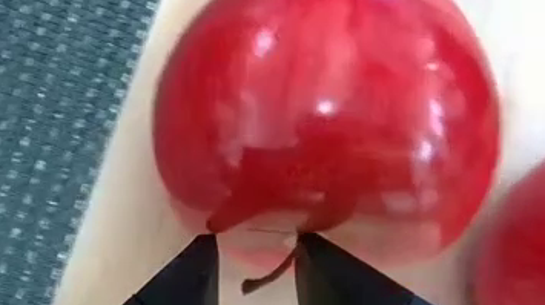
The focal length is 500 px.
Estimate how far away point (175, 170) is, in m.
0.103
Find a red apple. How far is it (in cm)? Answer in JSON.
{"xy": [326, 104], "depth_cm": 9.2}
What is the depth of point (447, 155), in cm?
9.7
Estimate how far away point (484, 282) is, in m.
0.146
